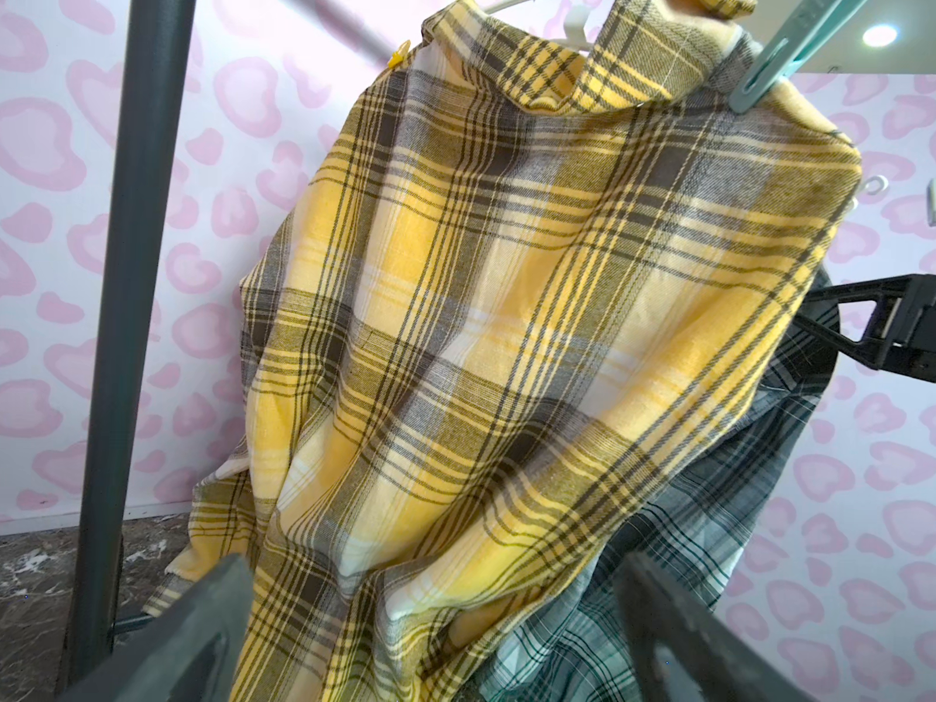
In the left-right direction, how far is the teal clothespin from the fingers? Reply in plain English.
The lateral shift required before the jaws line up with the teal clothespin is 18.1 centimetres right.
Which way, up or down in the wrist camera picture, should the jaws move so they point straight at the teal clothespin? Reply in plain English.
In the camera picture, the vertical way to aim at the teal clothespin is up.
